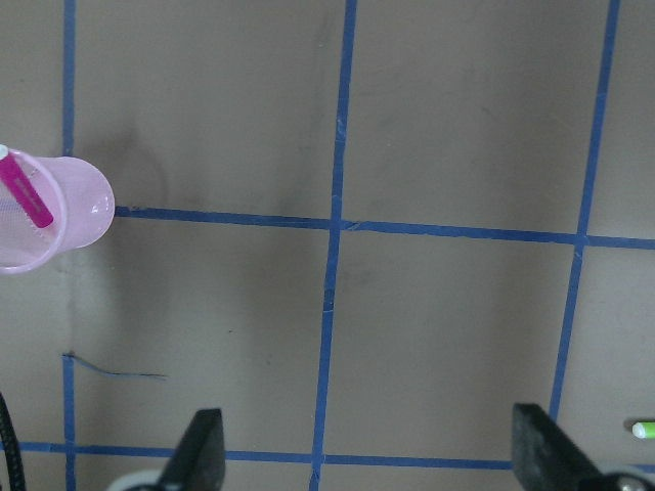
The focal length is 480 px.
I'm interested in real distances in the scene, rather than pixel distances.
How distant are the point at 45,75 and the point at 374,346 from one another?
0.389m

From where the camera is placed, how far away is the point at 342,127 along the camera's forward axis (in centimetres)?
43.5

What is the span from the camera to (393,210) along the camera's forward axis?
0.448 meters

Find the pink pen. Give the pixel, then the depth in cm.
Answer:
[24,193], 35.5 cm

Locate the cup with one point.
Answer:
(56, 220)

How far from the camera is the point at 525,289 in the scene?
0.465 m

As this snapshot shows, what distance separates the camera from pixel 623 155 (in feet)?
1.472

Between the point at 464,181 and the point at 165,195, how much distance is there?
27.8 cm

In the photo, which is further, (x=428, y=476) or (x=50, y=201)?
(x=428, y=476)

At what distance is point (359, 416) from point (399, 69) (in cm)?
33.7

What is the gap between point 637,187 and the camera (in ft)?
1.489

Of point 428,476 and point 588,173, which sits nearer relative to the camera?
point 588,173

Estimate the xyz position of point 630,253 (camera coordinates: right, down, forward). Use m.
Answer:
(0.294, 0.007, 0.464)

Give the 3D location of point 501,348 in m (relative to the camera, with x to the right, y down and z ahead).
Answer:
(0.171, 0.102, 0.473)

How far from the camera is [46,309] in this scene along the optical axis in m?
0.450

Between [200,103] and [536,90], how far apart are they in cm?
30.7

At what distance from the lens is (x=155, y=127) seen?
42.8 centimetres

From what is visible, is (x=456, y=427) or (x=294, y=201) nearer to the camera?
(x=294, y=201)

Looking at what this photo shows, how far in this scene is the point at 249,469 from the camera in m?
0.483
